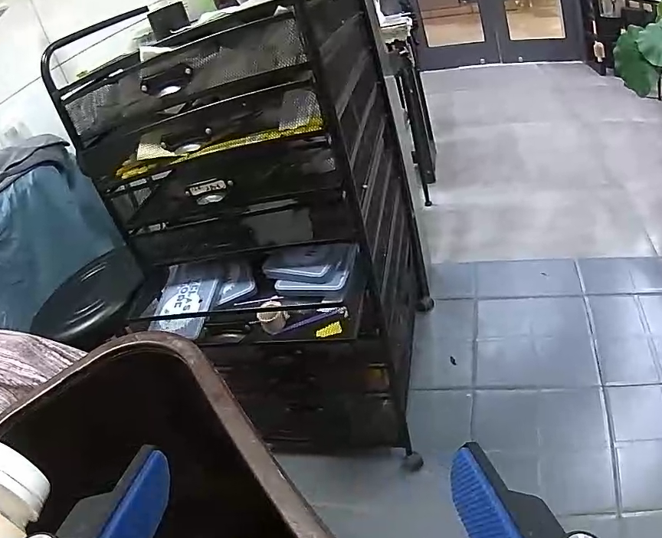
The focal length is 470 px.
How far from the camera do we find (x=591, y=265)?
1.23 m

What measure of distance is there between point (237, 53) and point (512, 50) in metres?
3.84

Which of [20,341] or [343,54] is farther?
[343,54]

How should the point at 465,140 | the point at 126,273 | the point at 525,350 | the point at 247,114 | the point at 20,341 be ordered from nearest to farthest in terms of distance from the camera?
the point at 20,341 < the point at 247,114 < the point at 126,273 < the point at 525,350 < the point at 465,140

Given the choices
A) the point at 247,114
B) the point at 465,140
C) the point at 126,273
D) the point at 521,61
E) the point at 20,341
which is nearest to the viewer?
the point at 20,341

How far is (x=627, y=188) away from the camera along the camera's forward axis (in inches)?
64.97

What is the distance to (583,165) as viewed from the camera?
1.87 meters

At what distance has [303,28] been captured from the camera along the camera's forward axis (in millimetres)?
432

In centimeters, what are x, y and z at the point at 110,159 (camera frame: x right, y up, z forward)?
(-29.2, 15.6, 57.6)

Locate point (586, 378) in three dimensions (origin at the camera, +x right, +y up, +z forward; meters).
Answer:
(0.576, -0.227, 0.927)

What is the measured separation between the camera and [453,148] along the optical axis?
7.515ft

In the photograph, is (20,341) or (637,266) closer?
(20,341)

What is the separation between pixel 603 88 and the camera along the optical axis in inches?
105.66

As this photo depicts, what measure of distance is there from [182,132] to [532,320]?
94.6 cm

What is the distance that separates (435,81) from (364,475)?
321.0cm

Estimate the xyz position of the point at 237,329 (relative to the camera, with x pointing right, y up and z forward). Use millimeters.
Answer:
(-122, -79, 609)

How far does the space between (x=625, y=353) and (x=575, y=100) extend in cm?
221.8

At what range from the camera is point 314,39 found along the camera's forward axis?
0.44 metres

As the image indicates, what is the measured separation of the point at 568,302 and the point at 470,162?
3.729 feet

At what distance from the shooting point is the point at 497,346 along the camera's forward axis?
3.543 feet

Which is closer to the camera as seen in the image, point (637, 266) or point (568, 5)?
point (637, 266)

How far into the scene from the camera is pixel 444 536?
28.82 inches

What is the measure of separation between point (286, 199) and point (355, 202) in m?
0.09
